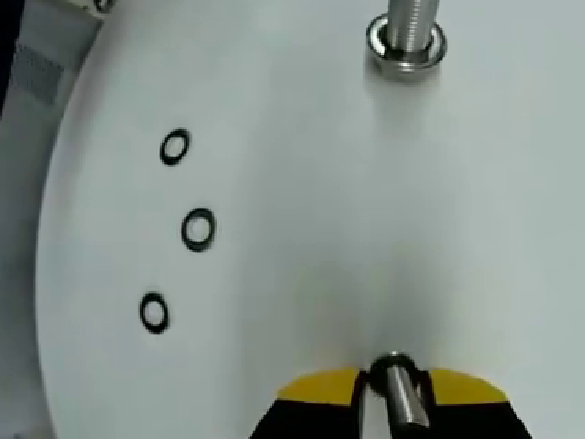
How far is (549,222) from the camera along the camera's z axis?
113mm

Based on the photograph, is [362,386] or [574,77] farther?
[574,77]

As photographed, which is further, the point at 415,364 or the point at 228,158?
the point at 228,158

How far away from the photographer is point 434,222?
0.411ft

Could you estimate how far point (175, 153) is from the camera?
15.9 cm

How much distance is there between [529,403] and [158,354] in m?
0.169

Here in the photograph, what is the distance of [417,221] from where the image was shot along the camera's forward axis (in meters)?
0.127

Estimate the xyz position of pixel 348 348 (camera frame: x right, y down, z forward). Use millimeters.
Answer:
(20, 51, 123)

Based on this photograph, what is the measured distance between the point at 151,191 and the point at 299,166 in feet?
0.251

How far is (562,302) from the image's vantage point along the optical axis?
0.105m

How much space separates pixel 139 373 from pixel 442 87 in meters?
0.202

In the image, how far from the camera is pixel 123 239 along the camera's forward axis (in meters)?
0.157

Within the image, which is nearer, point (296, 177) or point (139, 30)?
point (296, 177)

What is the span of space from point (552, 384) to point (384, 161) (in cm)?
12.6

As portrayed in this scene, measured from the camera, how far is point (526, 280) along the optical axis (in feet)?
0.366

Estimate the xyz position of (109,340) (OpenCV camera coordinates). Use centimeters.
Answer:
(-10.1, 6.0, 14.9)

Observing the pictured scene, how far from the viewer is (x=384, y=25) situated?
13.0 centimetres

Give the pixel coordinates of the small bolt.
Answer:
(398, 405)
